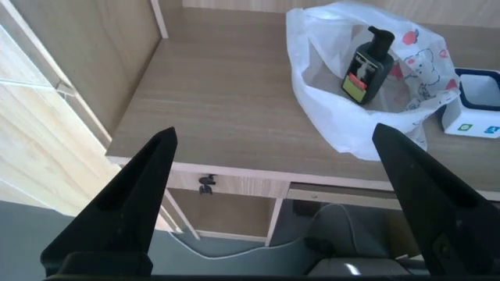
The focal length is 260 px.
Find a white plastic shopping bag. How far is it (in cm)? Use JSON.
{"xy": [326, 28], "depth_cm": 45.8}
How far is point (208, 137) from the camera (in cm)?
43.7
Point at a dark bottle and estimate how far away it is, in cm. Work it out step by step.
Location: (370, 66)
Opposite edges: (354, 56), (387, 74)
Size in the image = √((387 - 354)² + (74 - 56)²) = 38 px
Physical size ≈ 6.2 cm
Distance from the camera = focal length × physical size / size in the image = 260 × 6.2 / 38 = 42.4 cm
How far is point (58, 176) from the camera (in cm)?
63.7
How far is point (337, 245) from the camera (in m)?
1.000
